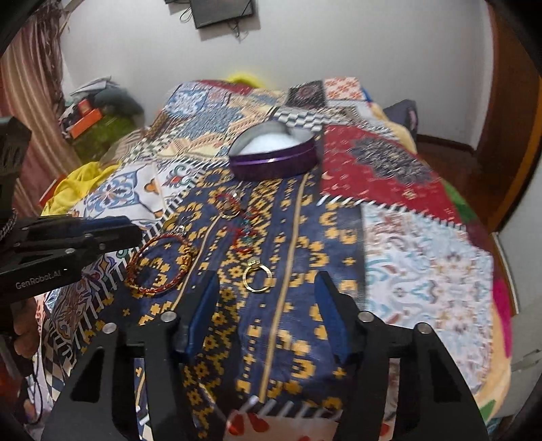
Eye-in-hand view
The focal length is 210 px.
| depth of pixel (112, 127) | 121.0 centimeters |
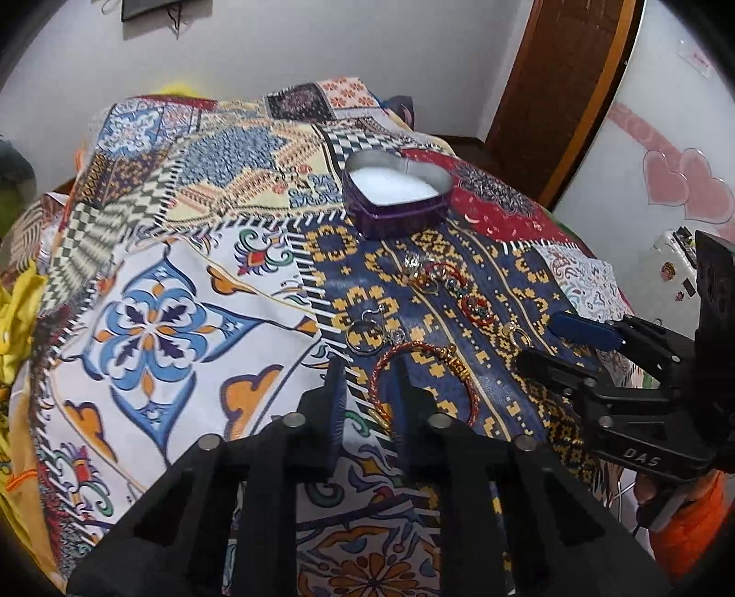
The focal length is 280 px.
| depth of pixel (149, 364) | 9.7 centimeters |
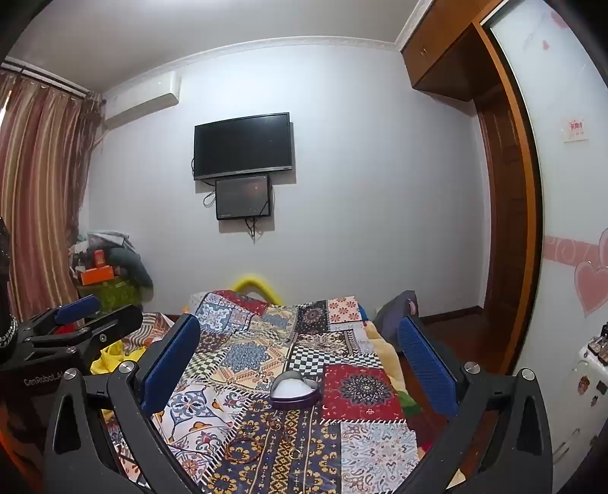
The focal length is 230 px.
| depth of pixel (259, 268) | 169.6 centimeters |
